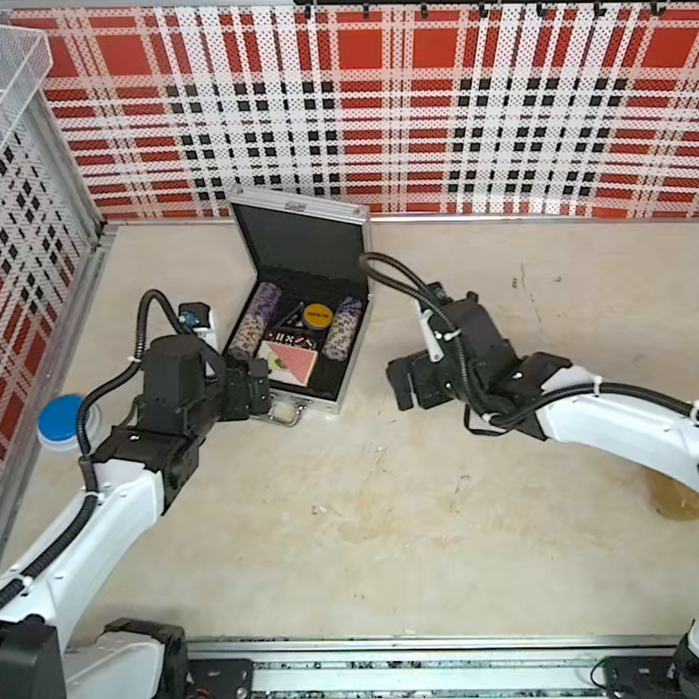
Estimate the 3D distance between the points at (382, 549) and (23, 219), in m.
0.754
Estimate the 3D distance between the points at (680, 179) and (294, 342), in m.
0.763
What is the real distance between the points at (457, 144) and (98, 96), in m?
0.603
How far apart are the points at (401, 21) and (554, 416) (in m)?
0.639
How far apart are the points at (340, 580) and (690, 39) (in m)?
0.922
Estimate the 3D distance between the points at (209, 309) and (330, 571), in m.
0.369
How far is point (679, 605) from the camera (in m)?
0.818
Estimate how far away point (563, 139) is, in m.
1.158
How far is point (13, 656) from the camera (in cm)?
40.4
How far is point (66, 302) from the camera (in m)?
1.183
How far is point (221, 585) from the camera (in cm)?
83.6
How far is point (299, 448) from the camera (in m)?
0.956
